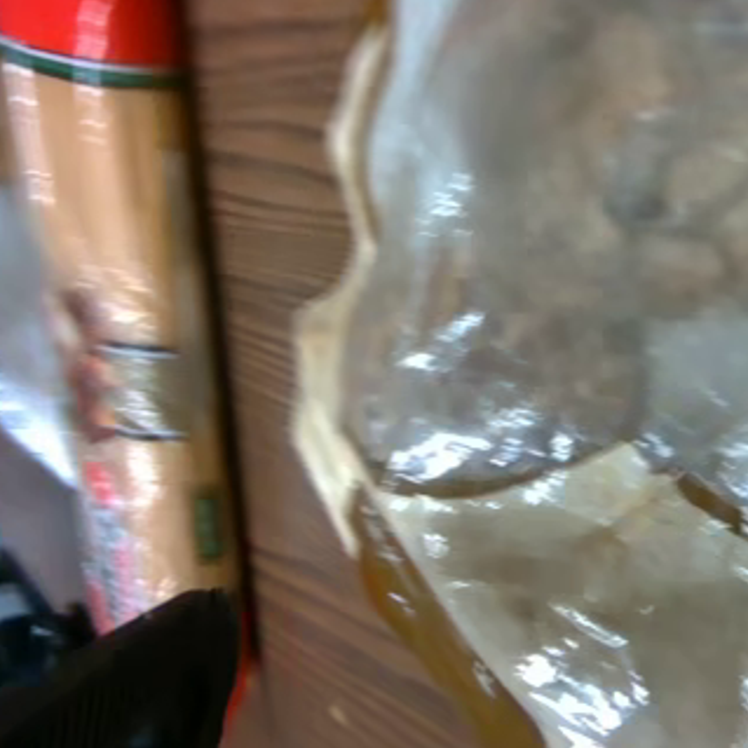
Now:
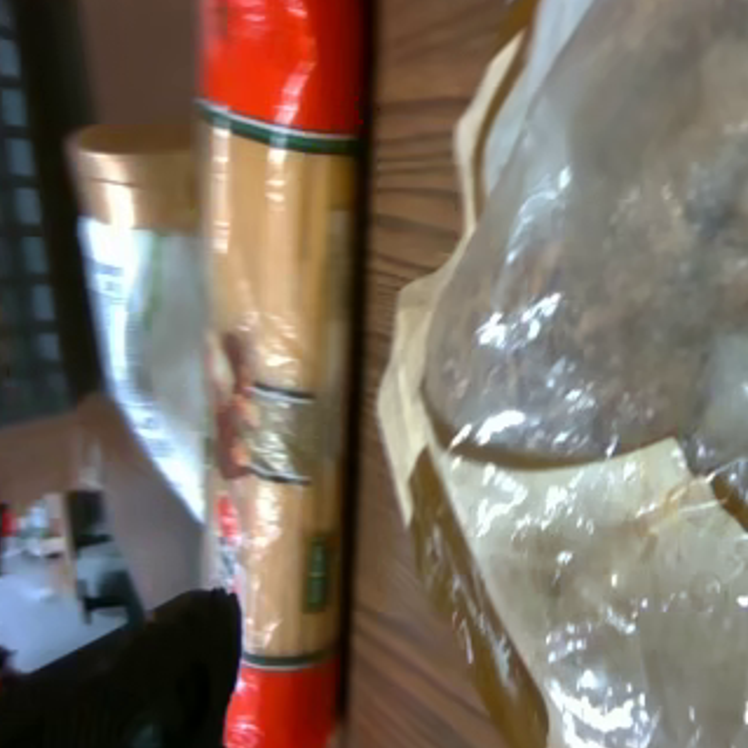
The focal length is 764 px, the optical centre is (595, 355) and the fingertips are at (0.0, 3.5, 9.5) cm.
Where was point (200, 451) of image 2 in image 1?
[59, 418]
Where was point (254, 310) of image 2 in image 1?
[91, 264]
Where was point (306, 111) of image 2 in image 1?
[112, 42]
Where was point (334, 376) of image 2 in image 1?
[193, 326]
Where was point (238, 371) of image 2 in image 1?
[85, 331]
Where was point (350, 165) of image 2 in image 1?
[174, 100]
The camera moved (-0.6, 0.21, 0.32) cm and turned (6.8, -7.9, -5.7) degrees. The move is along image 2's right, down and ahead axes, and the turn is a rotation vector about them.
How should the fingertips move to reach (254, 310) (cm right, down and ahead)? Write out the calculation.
Same point in image 1: (91, 264)
Lens distortion: small, but the shift is too small to rely on once the turn is undone
Estimated depth: about 22.3 cm
Right of the camera = (x - centre x) * depth / focal length = (254 - 595) * 22.3 / 764 = -10.0 cm
Down from the camera = (y - centre y) * depth / focal length = (310 - 355) * 22.3 / 764 = -1.3 cm
Offset = (right, down, depth) - fingertips = (-10.0, -1.3, 22.3) - (0.0, 3.5, 9.5) = (-10.0, -4.8, 12.8) cm
If I closed now, would that point be between the fingertips? no
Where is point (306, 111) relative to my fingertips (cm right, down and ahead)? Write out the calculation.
Same point in image 1: (112, 42)
Lens distortion: small, but the shift is too small to rely on once the turn is undone
Estimated depth: about 19.9 cm
Right of the camera = (x - centre x) * depth / focal length = (306 - 595) * 19.9 / 764 = -7.5 cm
Down from the camera = (y - centre y) * depth / focal length = (111 - 355) * 19.9 / 764 = -6.4 cm
Offset = (right, down, depth) - fingertips = (-7.5, -6.4, 19.9) - (0.0, 3.5, 9.5) = (-7.5, -9.9, 10.4) cm
If I closed now, would that point be between the fingertips? no
